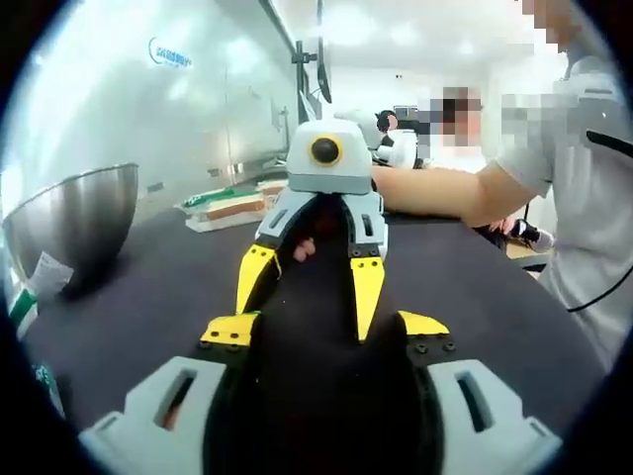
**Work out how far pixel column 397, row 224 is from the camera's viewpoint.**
10.8 inches

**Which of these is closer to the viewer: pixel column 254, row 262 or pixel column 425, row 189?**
pixel column 254, row 262

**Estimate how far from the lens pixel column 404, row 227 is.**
10.4 inches

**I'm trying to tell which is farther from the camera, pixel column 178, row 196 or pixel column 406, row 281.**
pixel column 178, row 196

